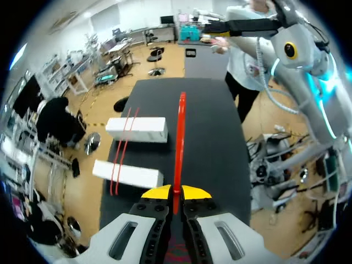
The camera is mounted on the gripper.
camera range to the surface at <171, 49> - 2.9 m.
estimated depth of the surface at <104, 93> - 2.0 m.
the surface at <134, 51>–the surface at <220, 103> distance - 4.1 m.
